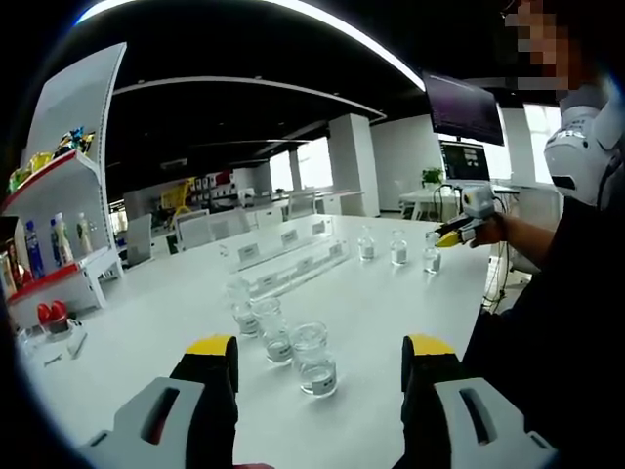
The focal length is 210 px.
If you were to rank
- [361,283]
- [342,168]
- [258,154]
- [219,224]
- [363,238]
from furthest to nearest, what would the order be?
[258,154]
[342,168]
[219,224]
[363,238]
[361,283]

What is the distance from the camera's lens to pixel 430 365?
0.068 metres

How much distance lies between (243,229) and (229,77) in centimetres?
236.1

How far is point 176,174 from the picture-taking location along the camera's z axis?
16.253 feet

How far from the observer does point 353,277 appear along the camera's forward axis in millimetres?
479

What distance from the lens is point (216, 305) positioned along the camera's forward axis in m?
0.407

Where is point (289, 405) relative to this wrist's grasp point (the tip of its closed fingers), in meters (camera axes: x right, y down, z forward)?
(-0.031, 0.138, 0.050)

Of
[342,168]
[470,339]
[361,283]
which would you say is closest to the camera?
[470,339]

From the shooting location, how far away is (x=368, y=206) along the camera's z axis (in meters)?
4.584

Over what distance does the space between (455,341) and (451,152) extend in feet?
3.340

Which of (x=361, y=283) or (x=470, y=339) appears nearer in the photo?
(x=470, y=339)

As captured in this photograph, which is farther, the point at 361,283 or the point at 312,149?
the point at 312,149

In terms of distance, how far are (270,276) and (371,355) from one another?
0.269m

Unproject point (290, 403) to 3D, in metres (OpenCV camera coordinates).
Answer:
(-0.032, 0.188, 0.177)

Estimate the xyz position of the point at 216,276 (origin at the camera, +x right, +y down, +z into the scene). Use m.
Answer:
(-0.320, 0.121, 0.579)

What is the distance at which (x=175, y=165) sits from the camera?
486.4cm

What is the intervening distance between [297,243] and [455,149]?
98.6cm

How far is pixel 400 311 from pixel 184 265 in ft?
2.628

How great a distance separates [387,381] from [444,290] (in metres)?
0.241

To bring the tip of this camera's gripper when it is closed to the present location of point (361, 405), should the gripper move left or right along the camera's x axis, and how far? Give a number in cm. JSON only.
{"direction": "right", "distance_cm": 4.9}

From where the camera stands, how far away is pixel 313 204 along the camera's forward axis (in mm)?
3095

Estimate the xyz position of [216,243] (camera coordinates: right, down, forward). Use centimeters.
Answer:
(-54.9, 3.5, 100.8)

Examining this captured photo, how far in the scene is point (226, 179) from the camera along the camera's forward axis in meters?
5.497

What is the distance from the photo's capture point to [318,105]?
12.159 feet

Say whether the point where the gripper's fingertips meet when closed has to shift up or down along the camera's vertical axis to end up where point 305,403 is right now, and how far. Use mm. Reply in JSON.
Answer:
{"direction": "down", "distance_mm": 135}

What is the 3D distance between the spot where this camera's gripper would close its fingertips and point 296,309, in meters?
0.270

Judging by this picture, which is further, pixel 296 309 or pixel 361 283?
pixel 361 283
